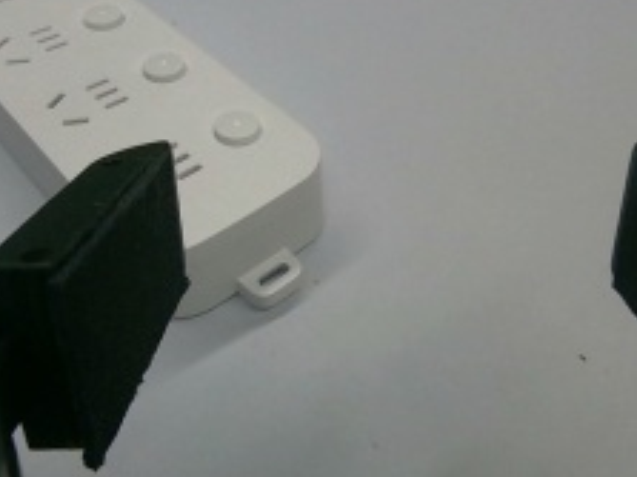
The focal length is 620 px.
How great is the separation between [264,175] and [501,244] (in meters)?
0.09

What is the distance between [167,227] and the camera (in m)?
0.10

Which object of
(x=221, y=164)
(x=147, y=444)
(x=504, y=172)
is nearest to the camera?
(x=147, y=444)

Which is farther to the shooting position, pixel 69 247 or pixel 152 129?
pixel 152 129

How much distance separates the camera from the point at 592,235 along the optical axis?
0.695ft

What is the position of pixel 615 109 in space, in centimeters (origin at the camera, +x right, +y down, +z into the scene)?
(12.9, -5.6, 25.8)

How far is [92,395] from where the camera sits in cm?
8.0

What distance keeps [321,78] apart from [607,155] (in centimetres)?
12.3

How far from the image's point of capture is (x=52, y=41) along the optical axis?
0.23 m

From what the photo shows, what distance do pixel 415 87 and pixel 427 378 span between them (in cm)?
13.9

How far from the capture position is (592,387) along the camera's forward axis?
175mm

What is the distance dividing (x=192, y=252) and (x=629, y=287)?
0.11 m

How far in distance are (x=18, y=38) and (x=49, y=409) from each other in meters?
0.19

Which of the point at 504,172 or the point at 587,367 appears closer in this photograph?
the point at 587,367

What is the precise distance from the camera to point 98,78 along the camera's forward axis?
0.21 m

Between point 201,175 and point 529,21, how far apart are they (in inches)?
8.14

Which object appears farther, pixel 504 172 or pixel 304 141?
pixel 504 172

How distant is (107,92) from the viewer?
20.8cm

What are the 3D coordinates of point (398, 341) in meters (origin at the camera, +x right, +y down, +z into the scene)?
(0.024, 0.030, 0.185)

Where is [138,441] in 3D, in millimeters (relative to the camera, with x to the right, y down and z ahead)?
(-46, 52, 166)

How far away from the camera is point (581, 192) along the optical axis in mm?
226

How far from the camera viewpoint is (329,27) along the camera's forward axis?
0.29m

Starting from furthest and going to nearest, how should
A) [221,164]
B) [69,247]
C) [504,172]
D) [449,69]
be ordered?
[449,69] > [504,172] > [221,164] > [69,247]
